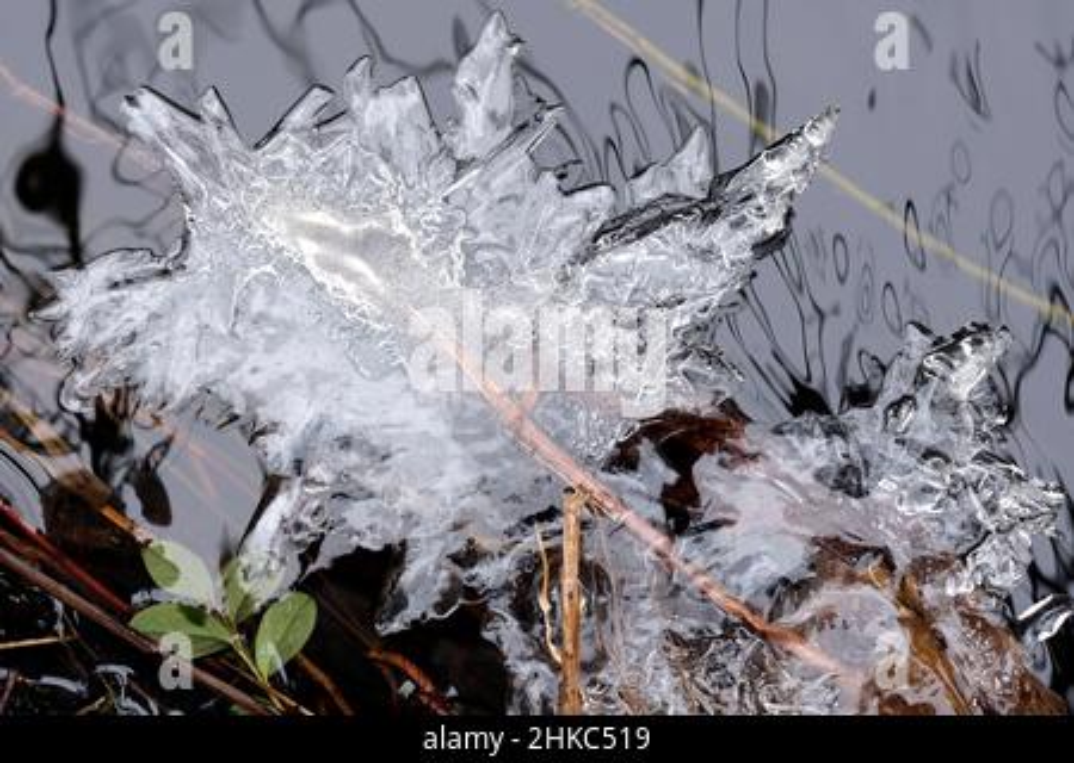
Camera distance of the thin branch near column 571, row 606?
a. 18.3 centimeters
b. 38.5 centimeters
b
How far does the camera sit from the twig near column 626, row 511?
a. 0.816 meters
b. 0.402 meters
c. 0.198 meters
b
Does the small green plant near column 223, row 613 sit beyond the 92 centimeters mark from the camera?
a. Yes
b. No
b
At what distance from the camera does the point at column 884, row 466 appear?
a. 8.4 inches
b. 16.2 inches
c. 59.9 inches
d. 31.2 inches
b
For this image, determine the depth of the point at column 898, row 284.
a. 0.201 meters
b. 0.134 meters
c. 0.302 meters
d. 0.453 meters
d
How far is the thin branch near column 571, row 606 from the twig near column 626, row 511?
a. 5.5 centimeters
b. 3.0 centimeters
b
